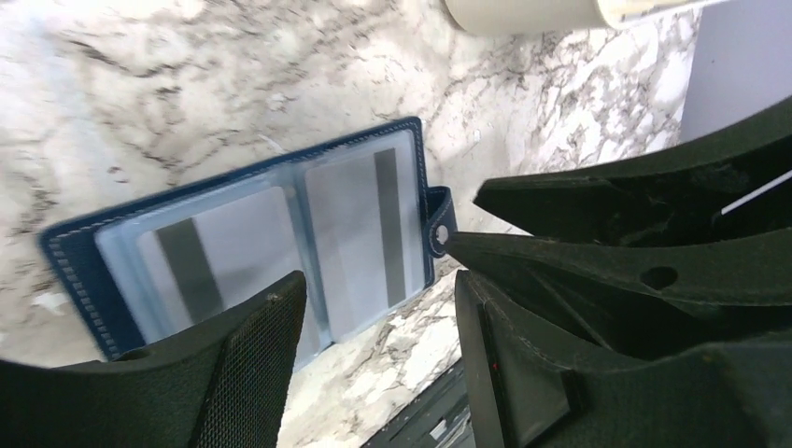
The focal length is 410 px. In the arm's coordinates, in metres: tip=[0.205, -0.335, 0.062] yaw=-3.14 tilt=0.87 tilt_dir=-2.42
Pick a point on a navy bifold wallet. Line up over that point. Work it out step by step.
Navy bifold wallet: pixel (331, 212)
Where the gripper would land: (320, 247)
Error right in the image: about 0.006 m
Error up in the image: about 0.015 m
Image right, in the arm's axes = (cos(yaw), sin(yaw)) = (cos(-3.14), sin(-3.14)) = (-1.000, -0.002)
Image up, in the arm's axes = (-sin(yaw), cos(yaw)) = (0.002, -1.000)
Move = error right * image right + error up * image up = 0.006 * (-1.000, -0.002) + 0.015 * (0.002, -1.000) = (-0.006, -0.015) m
Goal = tip + move = (0.205, -0.335) + (-0.006, -0.015) = (0.199, -0.350) m
Length of the move = sqrt((-0.006)^2 + (-0.015)^2) = 0.016 m
Lined up to begin with (within 0.02 m)? 0.016 < 0.02, so yes
